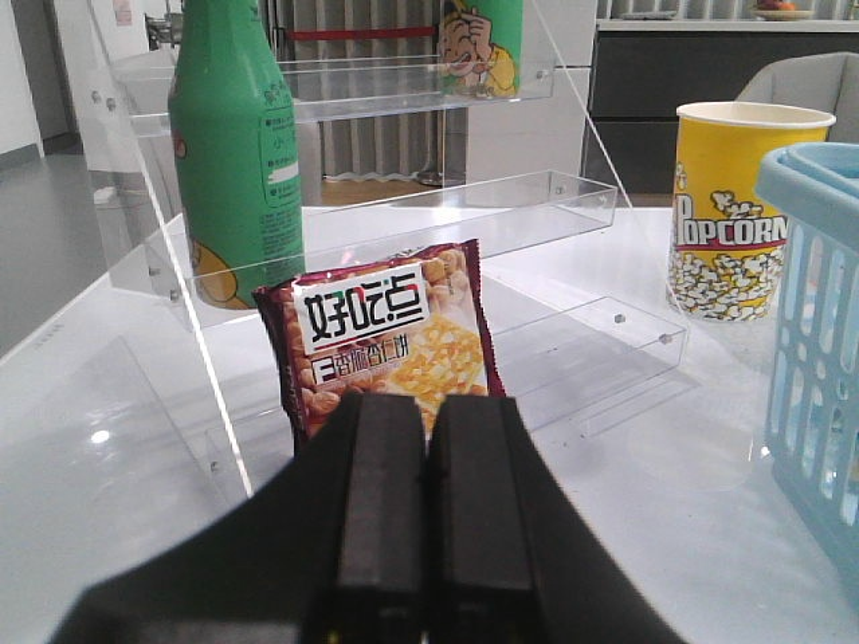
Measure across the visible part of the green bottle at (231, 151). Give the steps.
Physical span: about 6.2 cm
Edges: (176, 158), (295, 145)
Span in the image = sqrt((295 - 176)^2 + (158 - 145)^2) = 120 px
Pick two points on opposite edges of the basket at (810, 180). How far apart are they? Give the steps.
Physical span: about 20.8 cm
Edges: (807, 144), (807, 525)
Span in the image = 525 - 144 = 381 px
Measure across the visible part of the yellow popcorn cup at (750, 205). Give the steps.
Physical span: about 19.5 cm
Edges: (745, 320), (756, 104)
Span in the image = sqrt((756 - 745)^2 + (320 - 104)^2) = 216 px
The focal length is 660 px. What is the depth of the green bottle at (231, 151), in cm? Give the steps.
Distance = focal length * physical span / span in the image = 660 * 6.2 / 120 = 34.1 cm
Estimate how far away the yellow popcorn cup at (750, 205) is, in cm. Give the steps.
Distance = focal length * physical span / span in the image = 660 * 19.5 / 216 = 59.6 cm
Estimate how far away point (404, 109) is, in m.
0.485
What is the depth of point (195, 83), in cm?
33.4
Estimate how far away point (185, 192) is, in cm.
36.1
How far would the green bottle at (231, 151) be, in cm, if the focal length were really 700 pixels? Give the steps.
Distance = focal length * physical span / span in the image = 700 * 6.2 / 120 = 36.2 cm
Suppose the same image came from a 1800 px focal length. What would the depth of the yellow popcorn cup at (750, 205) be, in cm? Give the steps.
Distance = focal length * physical span / span in the image = 1800 * 19.5 / 216 = 162.5 cm
